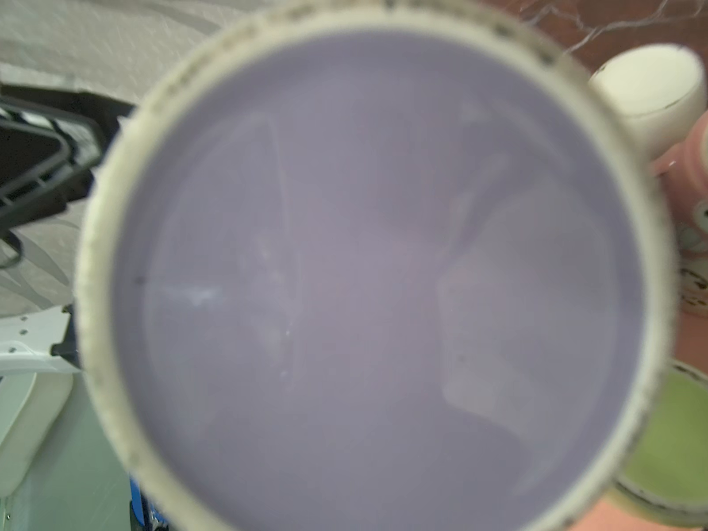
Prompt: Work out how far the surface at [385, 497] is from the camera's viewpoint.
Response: Roughly 64 mm from the viewpoint.

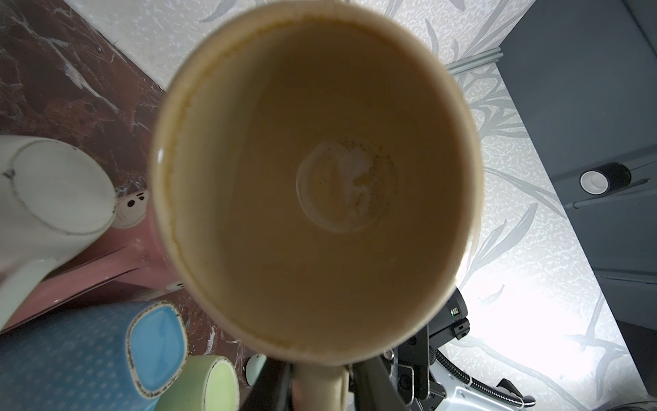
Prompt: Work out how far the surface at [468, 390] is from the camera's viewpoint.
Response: Roughly 282 mm from the viewpoint.

